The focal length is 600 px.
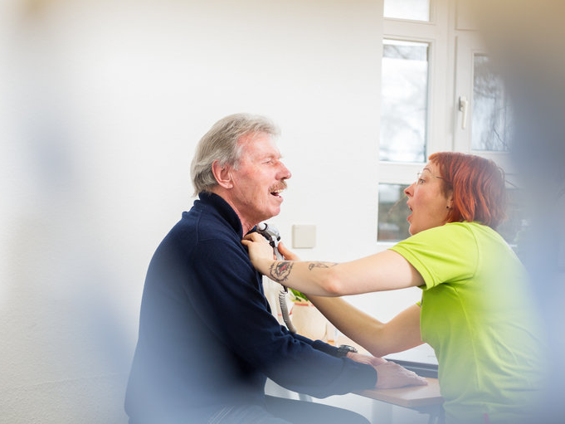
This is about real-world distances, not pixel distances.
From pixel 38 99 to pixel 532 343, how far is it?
24 cm

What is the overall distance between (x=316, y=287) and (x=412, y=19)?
1892mm

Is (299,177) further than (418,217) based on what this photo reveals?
Yes

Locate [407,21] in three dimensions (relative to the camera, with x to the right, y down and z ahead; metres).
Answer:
(0.54, -0.83, 2.58)

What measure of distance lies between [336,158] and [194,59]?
0.63 m

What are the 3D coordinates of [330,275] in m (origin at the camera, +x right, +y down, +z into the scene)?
(0.08, 0.11, 1.02)

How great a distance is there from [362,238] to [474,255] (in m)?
1.05

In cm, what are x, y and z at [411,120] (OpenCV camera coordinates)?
(60, -43, 277)

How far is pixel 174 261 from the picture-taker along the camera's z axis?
1.35 m

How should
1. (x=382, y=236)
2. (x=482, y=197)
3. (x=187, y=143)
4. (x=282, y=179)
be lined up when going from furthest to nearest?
(x=382, y=236) → (x=187, y=143) → (x=282, y=179) → (x=482, y=197)

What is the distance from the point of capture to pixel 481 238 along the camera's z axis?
3.97ft

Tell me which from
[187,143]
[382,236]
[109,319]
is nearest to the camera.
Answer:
[109,319]

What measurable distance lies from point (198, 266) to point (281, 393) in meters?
0.99

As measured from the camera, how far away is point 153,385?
0.66 metres

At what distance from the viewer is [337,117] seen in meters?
2.14

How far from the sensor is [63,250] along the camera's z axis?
1.76 ft

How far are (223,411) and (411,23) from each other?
194 centimetres

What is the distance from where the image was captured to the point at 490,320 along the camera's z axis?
0.84ft

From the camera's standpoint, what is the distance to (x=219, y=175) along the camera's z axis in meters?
1.52

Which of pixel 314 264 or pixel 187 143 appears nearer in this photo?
pixel 314 264

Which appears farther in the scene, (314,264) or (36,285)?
(36,285)

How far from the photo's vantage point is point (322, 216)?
2182 millimetres

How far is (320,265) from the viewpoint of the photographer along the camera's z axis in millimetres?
1094
